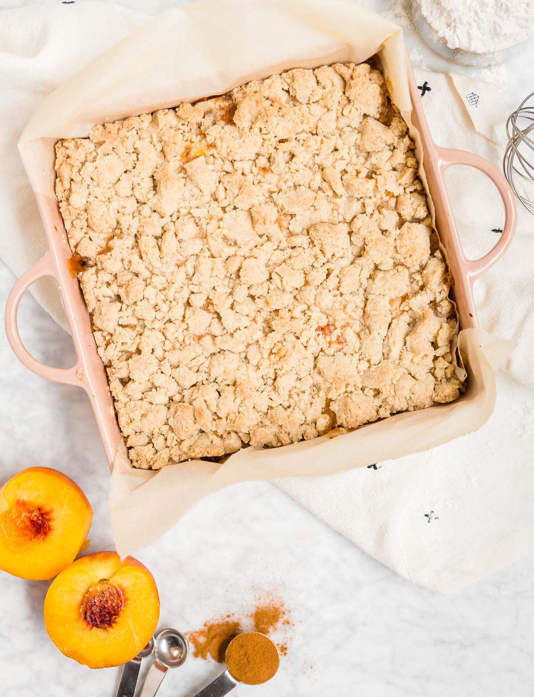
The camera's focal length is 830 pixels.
The scene depth at the spilled ground cinnamon at (234,626) is twenty-four inches.
Between the spilled ground cinnamon at (234,626) and the pink ceramic baking dish, the bigger item is the pink ceramic baking dish.
The depth of the halved fresh peach at (102,609) is twenty-one inches.
The camera sees the pink ceramic baking dish at a depth of twenty-one inches.
Width-wise, the halved fresh peach at (102,609) comes in at three inches.
